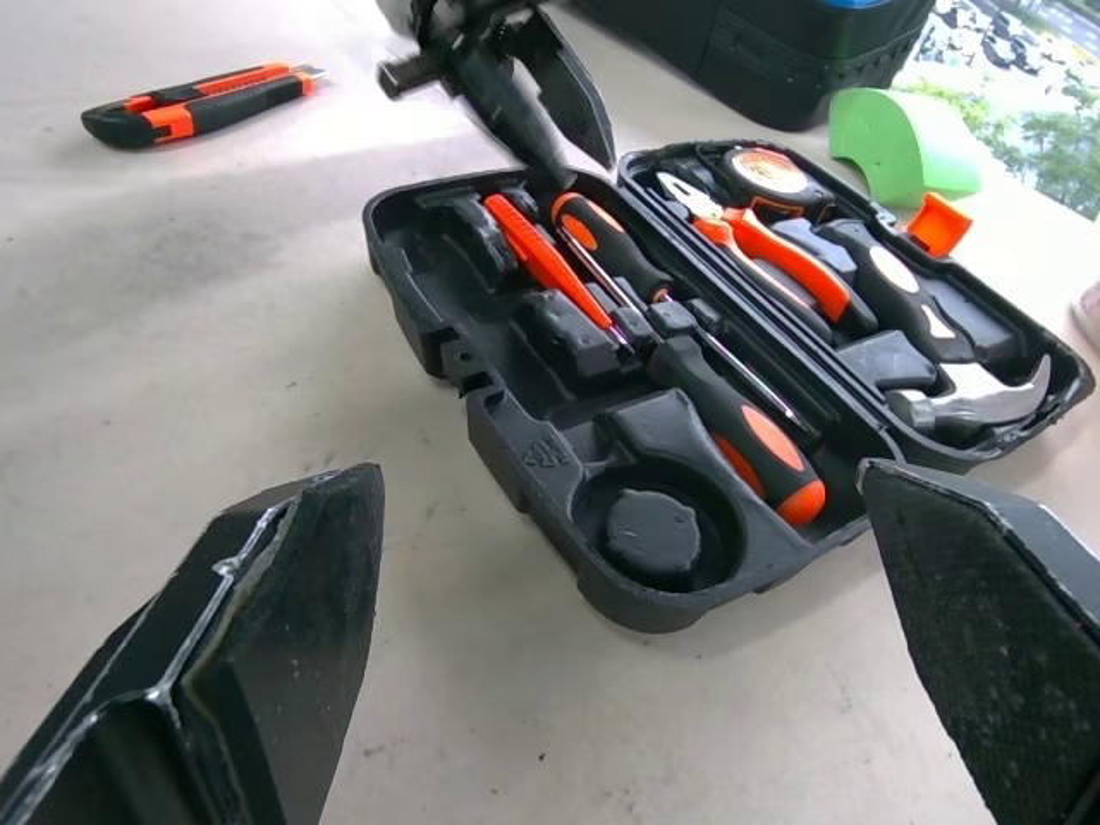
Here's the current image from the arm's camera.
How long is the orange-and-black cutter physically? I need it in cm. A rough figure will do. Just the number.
14

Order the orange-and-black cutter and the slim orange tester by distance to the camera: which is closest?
slim orange tester

